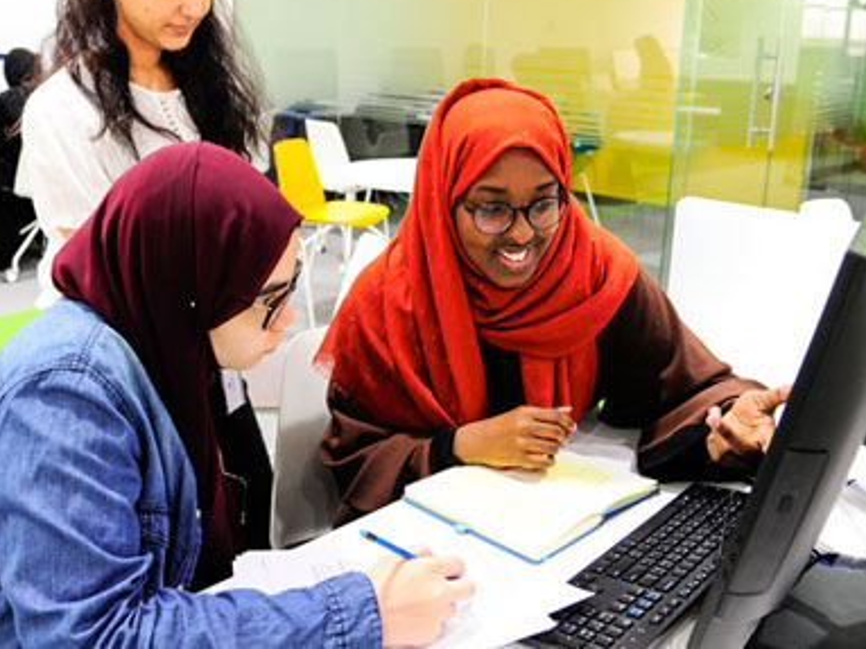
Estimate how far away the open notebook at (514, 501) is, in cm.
122.9
